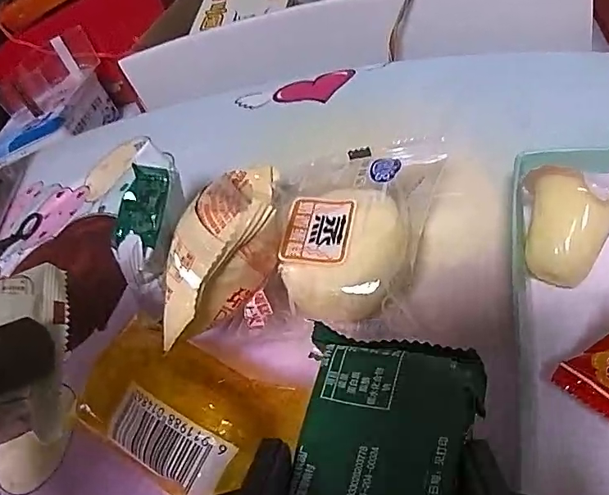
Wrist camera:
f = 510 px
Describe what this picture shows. Several wrapped snacks lie on a light table with cartoon-style prints, beside a pale green-edged container holding more items.
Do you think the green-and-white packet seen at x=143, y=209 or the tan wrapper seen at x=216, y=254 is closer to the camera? the tan wrapper
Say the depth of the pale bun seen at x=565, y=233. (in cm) approx. 17.2cm
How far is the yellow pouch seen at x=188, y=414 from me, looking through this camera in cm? approx. 16.1cm
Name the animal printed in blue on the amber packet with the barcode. No animal there; it has a black-and-white barcode label
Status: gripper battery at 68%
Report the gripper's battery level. 68%
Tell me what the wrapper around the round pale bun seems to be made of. Clear plastic
